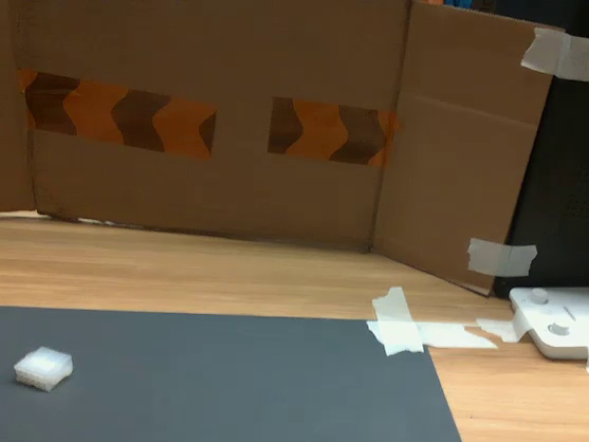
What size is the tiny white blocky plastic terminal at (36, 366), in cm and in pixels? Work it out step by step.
Physical span ≈ 3.1 cm
Edges: (19, 361), (67, 376)
Span in the image = √((67 - 19)² + (376 - 361)²) = 50 px
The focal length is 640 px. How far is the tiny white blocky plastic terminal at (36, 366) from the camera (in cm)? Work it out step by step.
Depth = focal length · physical span / span in the image = 640 · 3.1 / 50 = 39.7 cm
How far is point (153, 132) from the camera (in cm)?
58.9
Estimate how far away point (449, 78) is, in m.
0.528
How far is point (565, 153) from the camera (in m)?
0.508
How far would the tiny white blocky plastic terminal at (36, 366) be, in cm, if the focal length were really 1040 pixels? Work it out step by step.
Depth = focal length · physical span / span in the image = 1040 · 3.1 / 50 = 64.5 cm
